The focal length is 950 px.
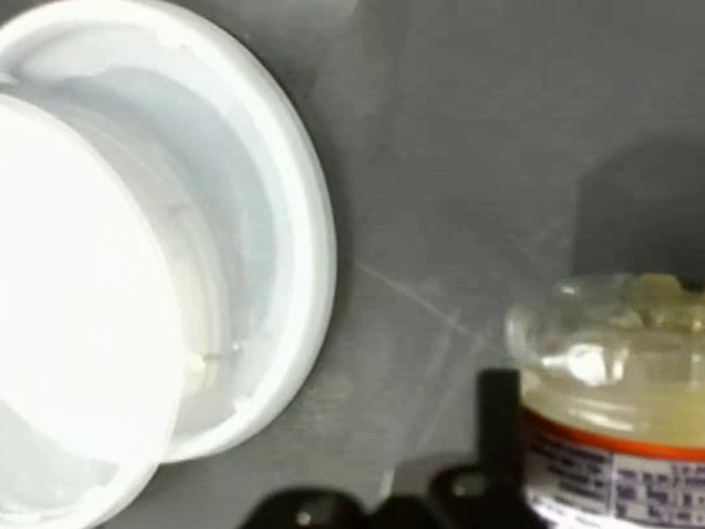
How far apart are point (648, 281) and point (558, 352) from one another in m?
0.043

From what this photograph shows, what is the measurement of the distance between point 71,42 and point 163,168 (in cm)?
3.8

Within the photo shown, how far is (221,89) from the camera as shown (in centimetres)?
23.9

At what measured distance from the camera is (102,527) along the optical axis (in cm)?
28.8

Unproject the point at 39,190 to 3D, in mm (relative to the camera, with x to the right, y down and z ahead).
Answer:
(-79, -18, 265)

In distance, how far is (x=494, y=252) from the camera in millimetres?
218

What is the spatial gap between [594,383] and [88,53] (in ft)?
0.536

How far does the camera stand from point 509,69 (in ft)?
0.688

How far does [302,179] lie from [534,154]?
0.187ft

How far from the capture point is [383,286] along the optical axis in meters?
0.233

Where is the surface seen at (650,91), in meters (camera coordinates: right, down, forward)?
(0.063, -0.037, 0.196)

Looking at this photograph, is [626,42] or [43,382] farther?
[43,382]

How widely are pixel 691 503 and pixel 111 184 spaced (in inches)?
6.54

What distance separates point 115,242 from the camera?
0.258 m

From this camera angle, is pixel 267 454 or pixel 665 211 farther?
pixel 267 454

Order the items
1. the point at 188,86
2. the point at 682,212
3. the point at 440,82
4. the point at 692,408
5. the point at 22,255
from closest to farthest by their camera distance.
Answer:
the point at 692,408
the point at 682,212
the point at 440,82
the point at 188,86
the point at 22,255

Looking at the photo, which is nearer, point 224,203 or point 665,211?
point 665,211

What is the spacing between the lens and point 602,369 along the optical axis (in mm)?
151

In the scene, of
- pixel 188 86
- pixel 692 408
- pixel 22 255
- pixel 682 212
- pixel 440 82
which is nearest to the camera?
pixel 692 408

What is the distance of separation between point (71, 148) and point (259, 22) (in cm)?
5.7

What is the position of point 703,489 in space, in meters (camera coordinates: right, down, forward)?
(0.054, 0.035, 0.138)

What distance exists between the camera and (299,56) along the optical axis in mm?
234

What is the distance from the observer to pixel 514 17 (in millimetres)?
207
